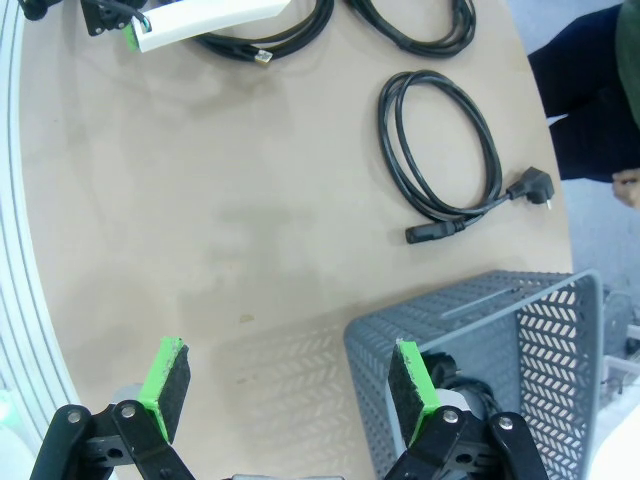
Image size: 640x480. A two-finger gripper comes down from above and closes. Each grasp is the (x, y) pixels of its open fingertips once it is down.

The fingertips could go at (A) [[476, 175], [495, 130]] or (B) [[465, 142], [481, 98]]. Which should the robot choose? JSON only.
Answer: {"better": "B", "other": "slips"}

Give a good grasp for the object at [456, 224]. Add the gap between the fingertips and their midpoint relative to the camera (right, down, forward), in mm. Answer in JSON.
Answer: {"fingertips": [[474, 142], [493, 133]], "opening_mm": 32, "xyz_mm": [178, -119, 358]}

